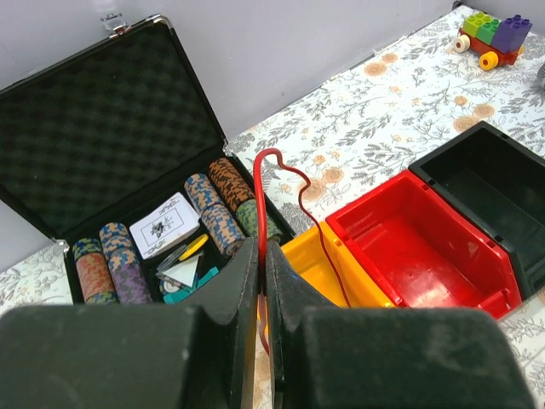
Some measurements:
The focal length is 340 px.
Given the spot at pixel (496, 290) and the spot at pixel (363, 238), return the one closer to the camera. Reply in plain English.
Pretty sure it's the spot at pixel (496, 290).
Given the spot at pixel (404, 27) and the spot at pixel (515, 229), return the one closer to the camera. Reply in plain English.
Pretty sure it's the spot at pixel (515, 229).
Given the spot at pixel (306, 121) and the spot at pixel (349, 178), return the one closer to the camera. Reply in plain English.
Pretty sure it's the spot at pixel (349, 178).
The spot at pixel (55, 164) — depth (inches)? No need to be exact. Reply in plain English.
Somewhere near 17 inches.
